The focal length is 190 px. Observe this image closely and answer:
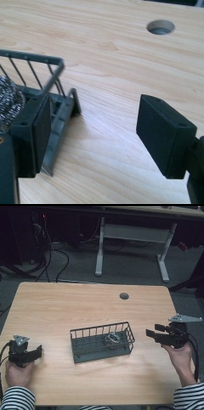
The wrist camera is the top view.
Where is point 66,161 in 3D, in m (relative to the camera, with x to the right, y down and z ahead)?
(-0.044, 0.074, 0.223)

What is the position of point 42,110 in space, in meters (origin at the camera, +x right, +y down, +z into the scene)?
(-0.029, 0.004, 0.085)

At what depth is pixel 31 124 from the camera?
71 mm

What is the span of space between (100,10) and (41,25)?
0.464 ft

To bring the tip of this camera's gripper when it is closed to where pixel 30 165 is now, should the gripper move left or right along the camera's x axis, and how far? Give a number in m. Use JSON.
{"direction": "left", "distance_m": 0.025}

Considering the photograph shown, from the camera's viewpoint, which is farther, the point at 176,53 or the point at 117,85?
the point at 176,53

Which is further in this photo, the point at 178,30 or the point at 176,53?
the point at 178,30

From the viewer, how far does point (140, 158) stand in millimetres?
222

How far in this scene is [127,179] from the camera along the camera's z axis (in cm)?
20.9

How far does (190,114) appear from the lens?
0.252 metres

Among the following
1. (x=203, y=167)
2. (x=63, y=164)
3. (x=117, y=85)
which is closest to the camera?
(x=203, y=167)

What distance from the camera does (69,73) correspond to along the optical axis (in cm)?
31.3

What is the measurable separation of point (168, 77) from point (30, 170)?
0.261m

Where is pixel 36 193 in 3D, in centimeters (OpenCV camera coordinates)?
(-7.6, 10.5, 20.4)

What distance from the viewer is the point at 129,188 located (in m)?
0.204

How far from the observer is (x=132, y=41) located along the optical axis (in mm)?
349

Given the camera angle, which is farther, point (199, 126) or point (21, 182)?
point (199, 126)

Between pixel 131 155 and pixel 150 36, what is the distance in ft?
0.761

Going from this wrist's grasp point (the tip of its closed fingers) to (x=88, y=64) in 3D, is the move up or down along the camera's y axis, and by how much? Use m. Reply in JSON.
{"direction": "up", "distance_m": 0.073}

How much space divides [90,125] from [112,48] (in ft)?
0.535

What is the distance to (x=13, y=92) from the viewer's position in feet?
0.655

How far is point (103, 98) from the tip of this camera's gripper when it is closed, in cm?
16.4

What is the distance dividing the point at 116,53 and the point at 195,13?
18.4 centimetres

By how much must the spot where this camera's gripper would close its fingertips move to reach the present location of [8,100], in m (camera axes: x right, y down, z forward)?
(-0.097, -0.008, 0.080)

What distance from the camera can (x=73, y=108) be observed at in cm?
25.6

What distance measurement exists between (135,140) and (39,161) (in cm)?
17.3

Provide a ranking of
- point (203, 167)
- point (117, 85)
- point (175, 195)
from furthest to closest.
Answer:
point (117, 85)
point (175, 195)
point (203, 167)
